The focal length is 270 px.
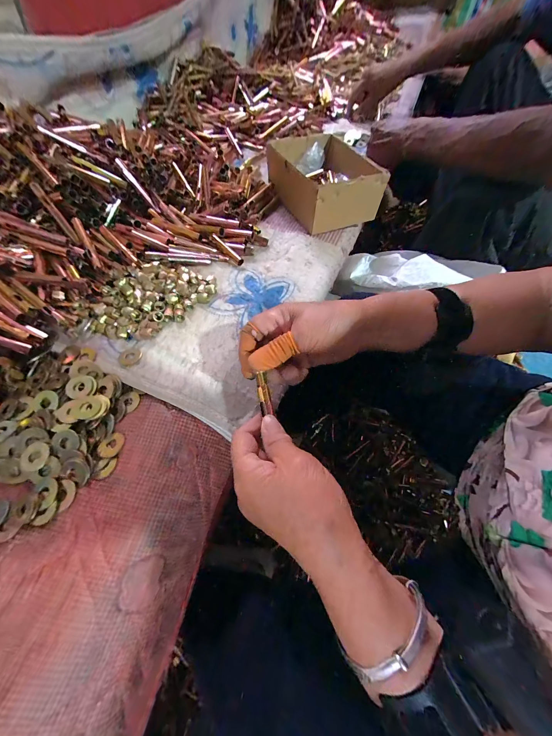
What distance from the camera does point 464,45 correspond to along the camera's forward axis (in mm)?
626

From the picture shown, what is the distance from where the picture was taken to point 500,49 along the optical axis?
597 millimetres

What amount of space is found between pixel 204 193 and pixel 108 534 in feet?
1.573

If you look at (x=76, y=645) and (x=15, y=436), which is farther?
(x=15, y=436)

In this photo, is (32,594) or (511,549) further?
(511,549)

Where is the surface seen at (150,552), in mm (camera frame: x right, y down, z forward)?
(-103, 152, 221)

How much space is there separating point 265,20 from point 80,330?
121.0cm

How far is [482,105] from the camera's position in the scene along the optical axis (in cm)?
76.4

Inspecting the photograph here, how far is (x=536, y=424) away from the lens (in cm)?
22.3

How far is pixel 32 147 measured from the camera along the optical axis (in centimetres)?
37.7

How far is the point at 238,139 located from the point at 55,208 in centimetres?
43.7

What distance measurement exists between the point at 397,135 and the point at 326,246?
26.1 centimetres

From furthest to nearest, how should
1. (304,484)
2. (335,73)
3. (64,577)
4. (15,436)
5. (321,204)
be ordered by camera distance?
(335,73) → (321,204) → (15,436) → (64,577) → (304,484)

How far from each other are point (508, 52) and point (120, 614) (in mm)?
1176

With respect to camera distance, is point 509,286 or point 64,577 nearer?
point 64,577

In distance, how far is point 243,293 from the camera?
1.144 feet

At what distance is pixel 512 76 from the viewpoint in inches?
27.04

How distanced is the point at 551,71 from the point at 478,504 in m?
1.169

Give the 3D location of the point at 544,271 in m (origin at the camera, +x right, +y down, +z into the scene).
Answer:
(0.264, -0.095, 0.262)

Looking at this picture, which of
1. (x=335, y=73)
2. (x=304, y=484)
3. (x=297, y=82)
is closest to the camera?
(x=304, y=484)

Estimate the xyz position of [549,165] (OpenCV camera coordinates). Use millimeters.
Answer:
(345, -255, 337)

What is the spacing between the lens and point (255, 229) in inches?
17.38

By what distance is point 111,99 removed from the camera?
1.868ft
